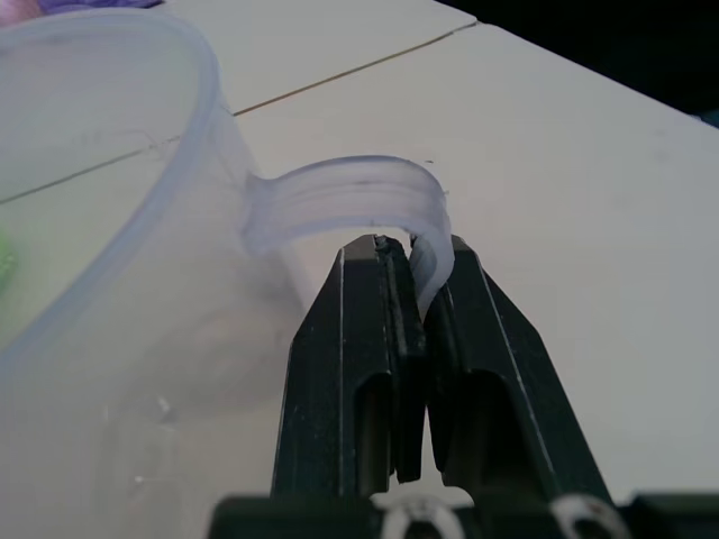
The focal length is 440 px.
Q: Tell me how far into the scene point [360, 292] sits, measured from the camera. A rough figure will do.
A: about 67 millimeters
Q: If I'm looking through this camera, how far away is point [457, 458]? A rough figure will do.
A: about 65 millimeters
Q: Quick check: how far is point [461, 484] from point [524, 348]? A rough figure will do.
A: about 23 millimeters
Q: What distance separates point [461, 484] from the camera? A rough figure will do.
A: about 66 millimeters
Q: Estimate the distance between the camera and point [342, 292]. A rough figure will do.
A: about 67 millimeters
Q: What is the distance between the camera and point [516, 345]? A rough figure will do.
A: about 62 millimeters
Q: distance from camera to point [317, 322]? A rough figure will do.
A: about 64 millimeters
